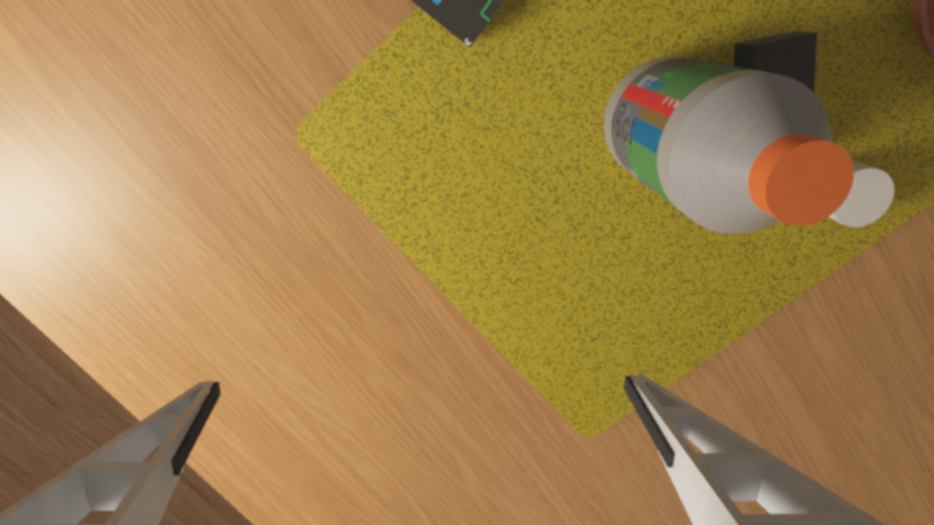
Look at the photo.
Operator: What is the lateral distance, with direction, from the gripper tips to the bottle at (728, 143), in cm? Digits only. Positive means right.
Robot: +11.6
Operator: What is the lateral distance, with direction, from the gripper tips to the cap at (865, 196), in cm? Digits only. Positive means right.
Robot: +24.0
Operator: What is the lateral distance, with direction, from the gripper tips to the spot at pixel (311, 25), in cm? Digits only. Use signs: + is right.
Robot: -5.6
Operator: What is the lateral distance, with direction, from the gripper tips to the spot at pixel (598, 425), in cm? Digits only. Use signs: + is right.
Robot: +11.9
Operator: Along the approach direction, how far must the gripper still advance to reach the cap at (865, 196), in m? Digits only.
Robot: 0.188
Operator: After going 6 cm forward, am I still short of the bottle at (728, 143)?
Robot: yep
